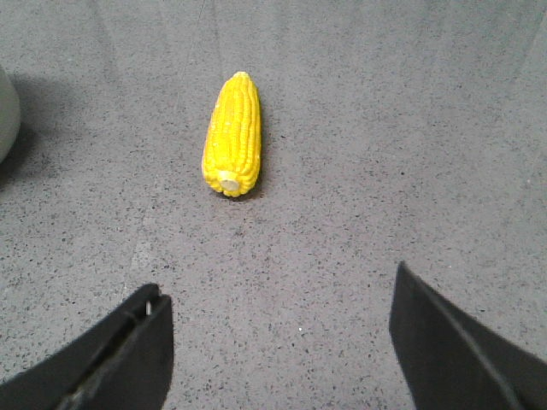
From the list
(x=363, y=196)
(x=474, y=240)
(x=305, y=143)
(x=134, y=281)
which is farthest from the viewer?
(x=305, y=143)

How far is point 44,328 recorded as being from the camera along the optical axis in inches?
11.89

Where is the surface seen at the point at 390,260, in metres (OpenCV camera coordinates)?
(0.096, 0.053, 0.338)

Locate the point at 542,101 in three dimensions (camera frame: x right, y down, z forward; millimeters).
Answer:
(310, -107, 485)

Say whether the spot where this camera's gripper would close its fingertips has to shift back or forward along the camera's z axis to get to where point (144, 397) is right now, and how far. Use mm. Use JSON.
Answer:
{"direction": "back", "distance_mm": 20}

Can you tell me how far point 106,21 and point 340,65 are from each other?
1.164 ft

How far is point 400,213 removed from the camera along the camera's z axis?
37.1cm

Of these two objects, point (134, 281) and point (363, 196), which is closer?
point (134, 281)

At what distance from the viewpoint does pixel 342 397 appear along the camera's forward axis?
0.881 feet

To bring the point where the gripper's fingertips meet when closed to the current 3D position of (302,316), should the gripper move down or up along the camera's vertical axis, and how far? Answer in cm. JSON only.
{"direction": "down", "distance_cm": 5.6}

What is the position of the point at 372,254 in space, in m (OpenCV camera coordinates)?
(0.082, 0.049, 0.342)

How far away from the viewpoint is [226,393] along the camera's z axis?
0.888 ft

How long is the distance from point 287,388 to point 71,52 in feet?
1.682

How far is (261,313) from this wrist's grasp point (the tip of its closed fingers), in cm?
19.9

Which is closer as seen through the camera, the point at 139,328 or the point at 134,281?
the point at 139,328

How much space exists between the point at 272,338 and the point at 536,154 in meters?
0.325

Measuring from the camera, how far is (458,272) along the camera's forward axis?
12.99 inches

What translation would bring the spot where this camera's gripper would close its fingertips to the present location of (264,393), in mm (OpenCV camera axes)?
(-7, 95, 154)

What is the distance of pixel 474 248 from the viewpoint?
346 millimetres

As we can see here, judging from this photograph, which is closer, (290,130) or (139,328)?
(139,328)

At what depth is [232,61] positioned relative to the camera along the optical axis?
550 mm

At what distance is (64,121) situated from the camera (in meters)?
0.465

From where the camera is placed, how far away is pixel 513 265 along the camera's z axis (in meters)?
0.334

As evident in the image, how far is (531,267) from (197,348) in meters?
0.262

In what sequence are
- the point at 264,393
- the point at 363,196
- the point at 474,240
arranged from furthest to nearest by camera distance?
the point at 363,196 → the point at 474,240 → the point at 264,393

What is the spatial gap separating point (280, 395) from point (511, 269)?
0.670ft

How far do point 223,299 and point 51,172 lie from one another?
224 mm
